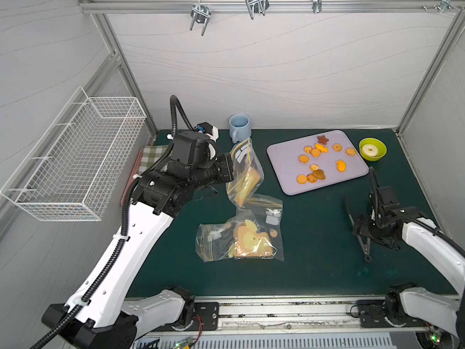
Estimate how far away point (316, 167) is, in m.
1.098
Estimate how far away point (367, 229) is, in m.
0.784
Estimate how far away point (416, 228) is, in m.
0.572
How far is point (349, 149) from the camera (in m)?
1.156
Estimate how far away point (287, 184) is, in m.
1.050
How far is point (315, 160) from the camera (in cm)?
112.8
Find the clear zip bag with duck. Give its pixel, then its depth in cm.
(242, 236), 86.1 cm
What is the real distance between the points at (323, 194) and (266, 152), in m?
0.315
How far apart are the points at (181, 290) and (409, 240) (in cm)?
57.7
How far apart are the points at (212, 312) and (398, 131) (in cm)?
110.1
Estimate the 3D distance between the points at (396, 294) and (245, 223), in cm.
47.9
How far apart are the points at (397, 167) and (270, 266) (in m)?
0.689
